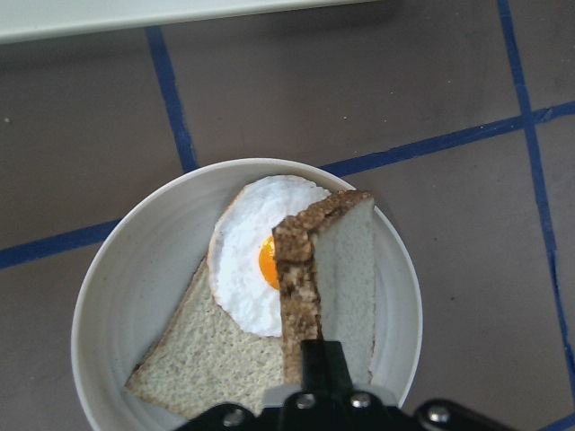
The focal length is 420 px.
<question>Which object, the spot at (x=7, y=233) or the spot at (x=453, y=348), has more distance to the camera?</question>
<answer>spot at (x=453, y=348)</answer>
<question>How far back from the lens is the spot at (x=115, y=303)? Answer in cm. Just the number.</question>
<answer>22.3</answer>
<question>How much more distant from the viewpoint is the spot at (x=192, y=49) than the spot at (x=354, y=198)? Answer in cm. Just the number.</question>
<answer>3.6</answer>
<question>How much distance separates the camera from the spot at (x=371, y=145)? Answer in cm. Just the number.</question>
<answer>27.6</answer>
<question>Not the pixel distance, the real one: how far is the spot at (x=7, y=233) from the spot at (x=371, y=145)? Answer in cm. Just the number.</question>
<answer>21.9</answer>
<question>Is the spot at (x=228, y=341) out past 10 centimeters from the camera? Reply YES or NO.</question>
<answer>YES</answer>
